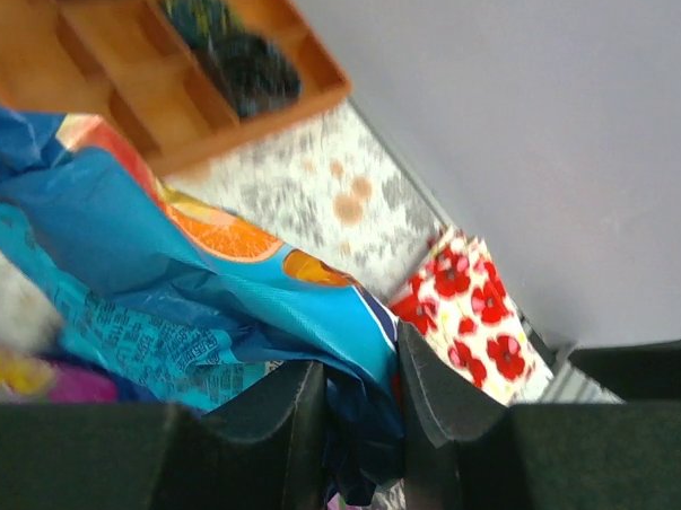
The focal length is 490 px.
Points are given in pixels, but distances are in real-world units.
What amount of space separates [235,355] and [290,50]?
21.89 inches

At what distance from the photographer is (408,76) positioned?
0.66m

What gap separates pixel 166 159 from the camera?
1.482 ft

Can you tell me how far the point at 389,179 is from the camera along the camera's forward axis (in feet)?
2.08

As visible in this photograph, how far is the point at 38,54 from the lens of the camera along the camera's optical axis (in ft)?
1.54

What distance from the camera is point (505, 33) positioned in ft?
1.79

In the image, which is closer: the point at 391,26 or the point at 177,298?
the point at 177,298

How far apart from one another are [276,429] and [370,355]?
0.05 metres

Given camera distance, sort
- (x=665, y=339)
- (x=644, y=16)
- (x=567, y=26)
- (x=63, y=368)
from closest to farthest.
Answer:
(x=63, y=368) < (x=644, y=16) < (x=567, y=26) < (x=665, y=339)

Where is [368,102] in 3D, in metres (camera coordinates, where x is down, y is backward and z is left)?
(-0.212, -0.676, -0.041)

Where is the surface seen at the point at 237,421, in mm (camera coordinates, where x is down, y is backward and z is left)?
(26, -75, 16)

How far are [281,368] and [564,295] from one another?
64.7 cm

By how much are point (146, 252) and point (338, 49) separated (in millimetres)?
657

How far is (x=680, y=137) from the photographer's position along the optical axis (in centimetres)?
47.7

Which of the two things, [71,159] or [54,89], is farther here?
[54,89]

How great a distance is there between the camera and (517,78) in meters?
0.56

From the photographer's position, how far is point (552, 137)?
56.6cm

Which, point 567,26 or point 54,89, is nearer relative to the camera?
point 54,89

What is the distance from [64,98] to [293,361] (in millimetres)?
440

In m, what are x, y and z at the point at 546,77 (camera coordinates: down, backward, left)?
(-0.202, -0.538, -0.234)

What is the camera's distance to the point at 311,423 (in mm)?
96

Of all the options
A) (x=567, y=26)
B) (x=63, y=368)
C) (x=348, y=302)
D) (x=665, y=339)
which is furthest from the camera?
(x=665, y=339)

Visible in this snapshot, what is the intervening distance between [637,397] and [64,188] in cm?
34.3
